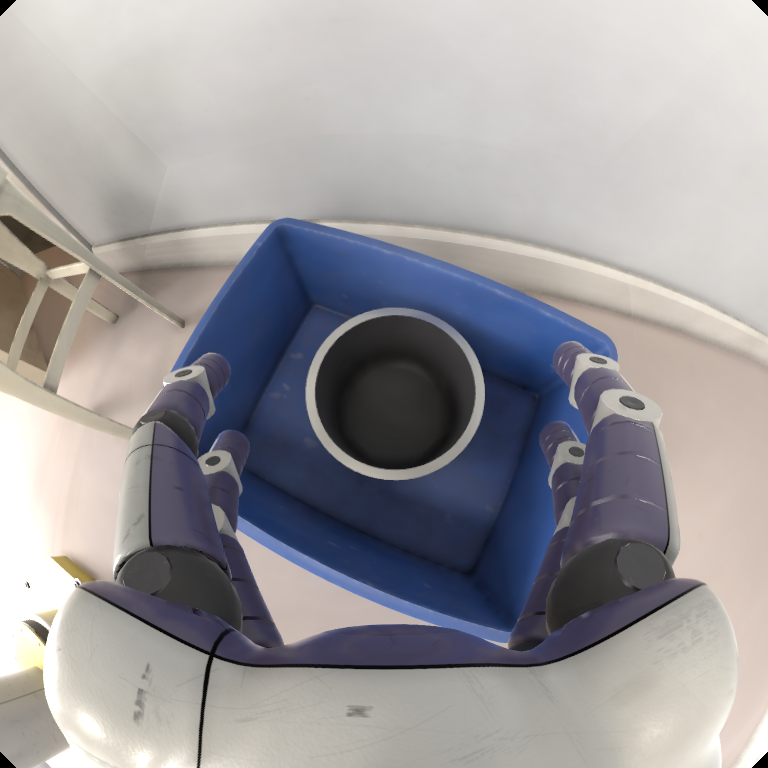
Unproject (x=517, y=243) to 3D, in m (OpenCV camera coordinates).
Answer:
(0.188, -0.198, 0.394)

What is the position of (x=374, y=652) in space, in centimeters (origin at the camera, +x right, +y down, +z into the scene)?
(-0.1, 3.5, 3.1)

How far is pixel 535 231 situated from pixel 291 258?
32.8 cm

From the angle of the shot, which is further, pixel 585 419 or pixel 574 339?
pixel 574 339

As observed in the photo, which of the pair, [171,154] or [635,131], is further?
[171,154]

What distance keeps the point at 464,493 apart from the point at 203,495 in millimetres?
368

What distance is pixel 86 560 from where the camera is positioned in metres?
0.362

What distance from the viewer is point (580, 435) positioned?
26.1cm

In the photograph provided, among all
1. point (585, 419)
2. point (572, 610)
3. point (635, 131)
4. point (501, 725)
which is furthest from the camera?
point (635, 131)

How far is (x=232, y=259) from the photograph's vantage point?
508mm

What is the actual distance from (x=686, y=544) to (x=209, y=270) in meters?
1.027

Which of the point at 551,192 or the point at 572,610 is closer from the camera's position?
the point at 572,610

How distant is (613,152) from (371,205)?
31.2cm

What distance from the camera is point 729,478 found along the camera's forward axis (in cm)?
35.7

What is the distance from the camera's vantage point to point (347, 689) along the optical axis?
0.024m

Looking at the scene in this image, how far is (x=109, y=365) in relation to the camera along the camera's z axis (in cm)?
47.9

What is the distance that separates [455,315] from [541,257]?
0.188 metres

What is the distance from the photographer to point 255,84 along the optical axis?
208 millimetres

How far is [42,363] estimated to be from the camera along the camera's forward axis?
1.540 ft

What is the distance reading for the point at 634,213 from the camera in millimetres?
280

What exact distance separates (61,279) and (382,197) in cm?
56.7

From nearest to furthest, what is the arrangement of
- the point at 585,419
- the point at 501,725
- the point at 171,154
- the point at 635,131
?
the point at 501,725 → the point at 585,419 → the point at 635,131 → the point at 171,154

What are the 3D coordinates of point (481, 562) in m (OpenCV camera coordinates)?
(0.124, 0.227, 0.351)
